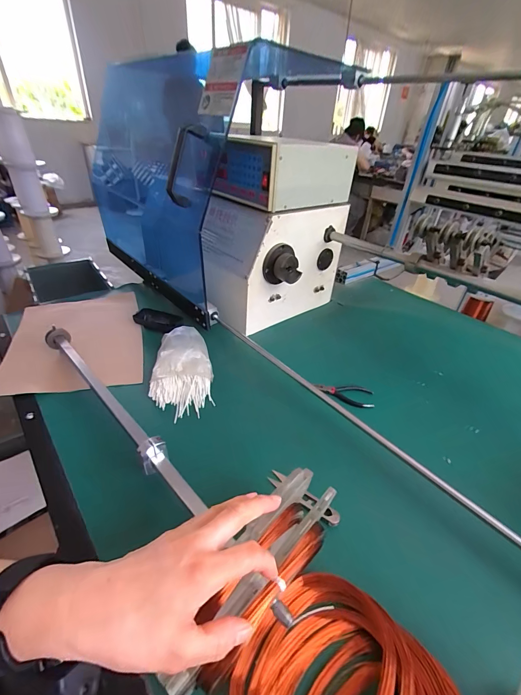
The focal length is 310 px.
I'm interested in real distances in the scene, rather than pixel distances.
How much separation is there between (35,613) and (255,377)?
1.351ft

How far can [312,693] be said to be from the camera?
0.900ft

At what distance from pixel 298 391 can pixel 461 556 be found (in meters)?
0.292

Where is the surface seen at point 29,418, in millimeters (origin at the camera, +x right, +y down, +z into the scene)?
(-365, 112, 496)

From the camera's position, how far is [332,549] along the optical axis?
42.3 cm

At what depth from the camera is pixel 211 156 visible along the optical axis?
2.037 ft

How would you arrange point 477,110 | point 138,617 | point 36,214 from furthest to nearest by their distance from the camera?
point 36,214 → point 477,110 → point 138,617

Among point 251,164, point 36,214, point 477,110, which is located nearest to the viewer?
point 251,164

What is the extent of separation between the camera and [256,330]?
29.21 inches

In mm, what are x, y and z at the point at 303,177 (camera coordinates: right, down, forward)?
(85, -332, 616)

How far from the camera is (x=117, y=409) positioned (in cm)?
46.4

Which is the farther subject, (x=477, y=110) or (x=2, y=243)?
(x=2, y=243)

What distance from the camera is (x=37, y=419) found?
496 millimetres

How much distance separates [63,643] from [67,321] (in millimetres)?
697

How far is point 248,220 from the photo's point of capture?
0.643 m

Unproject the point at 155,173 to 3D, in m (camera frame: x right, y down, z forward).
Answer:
(-0.735, -1.220, 2.209)

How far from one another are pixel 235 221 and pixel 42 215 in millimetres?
2175

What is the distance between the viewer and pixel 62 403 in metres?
0.535

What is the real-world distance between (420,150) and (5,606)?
4.251 ft

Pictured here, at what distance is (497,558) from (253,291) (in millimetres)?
560

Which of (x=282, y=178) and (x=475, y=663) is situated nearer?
(x=475, y=663)

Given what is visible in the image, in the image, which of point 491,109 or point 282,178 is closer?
point 282,178

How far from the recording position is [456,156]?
1013mm
